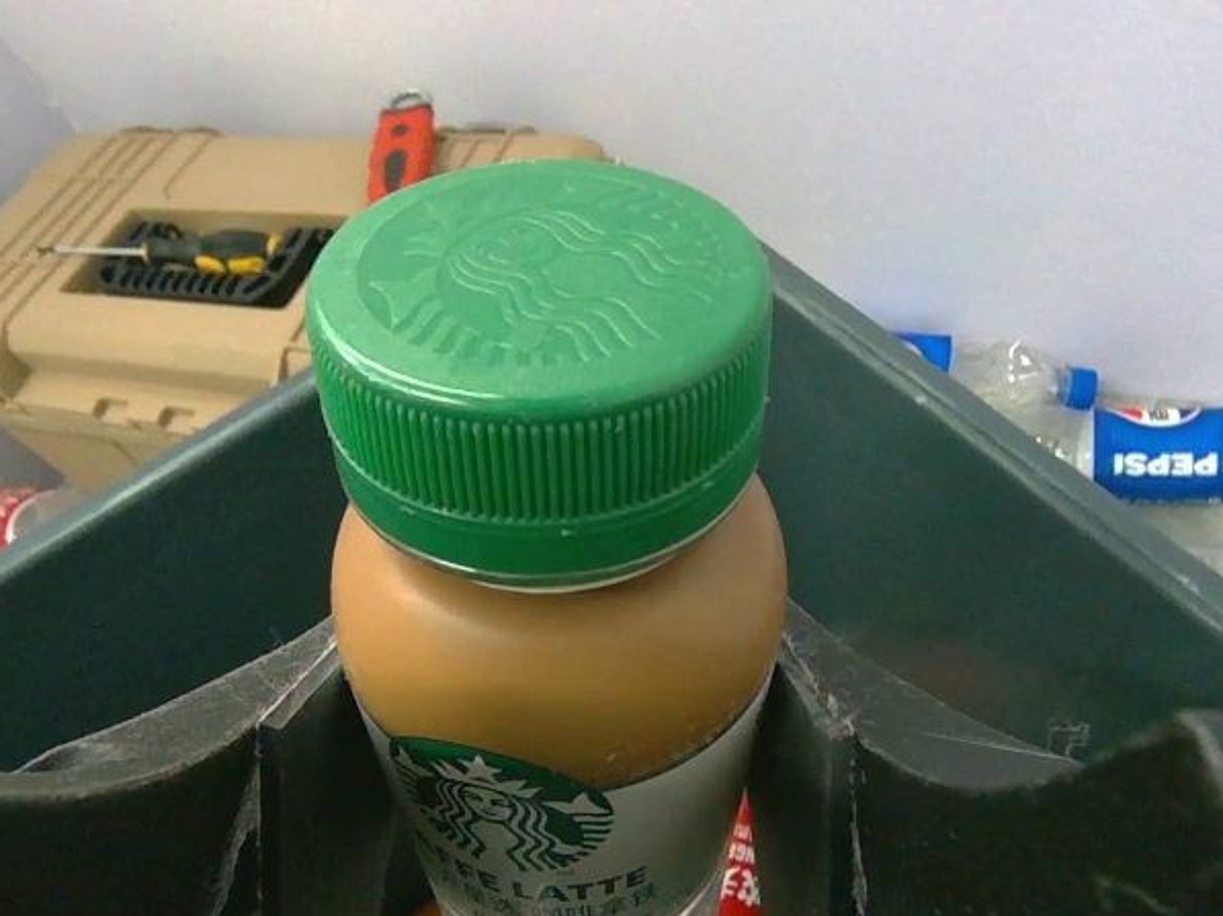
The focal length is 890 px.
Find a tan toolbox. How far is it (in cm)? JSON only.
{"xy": [97, 353], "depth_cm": 49.6}
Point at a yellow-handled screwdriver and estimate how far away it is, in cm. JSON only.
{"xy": [234, 251], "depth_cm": 51.5}
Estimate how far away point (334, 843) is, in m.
0.101
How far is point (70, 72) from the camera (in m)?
0.695
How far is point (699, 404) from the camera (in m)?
0.068
